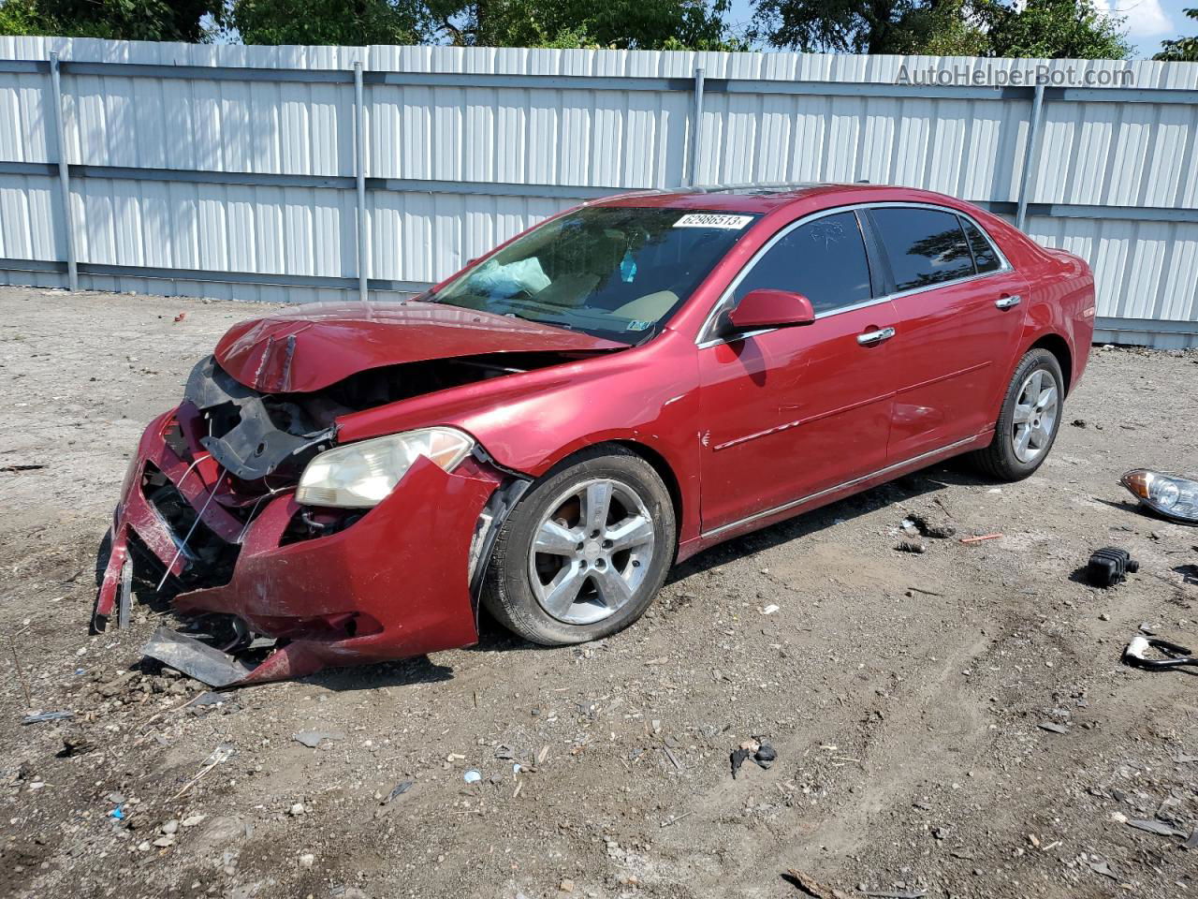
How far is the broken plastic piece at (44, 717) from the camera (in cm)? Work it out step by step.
Endpoints: (21, 721), (73, 714)
Actual size ~ 16.7 cm
Size in the image = sqrt((73 - 21)**2 + (721 - 714)**2) = 52 px
Focal length ~ 1010 px
Distance = focal length * actual size / size in the image = 1010 * 16.7 / 52 = 324.4 cm
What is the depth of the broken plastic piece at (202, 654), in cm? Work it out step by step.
Endpoints: (150, 638), (243, 680)
Actual size ~ 33.7 cm
Size in the image = sqrt((243 - 150)**2 + (680 - 638)**2) = 102 px
Distance = focal length * actual size / size in the image = 1010 * 33.7 / 102 = 333.7 cm
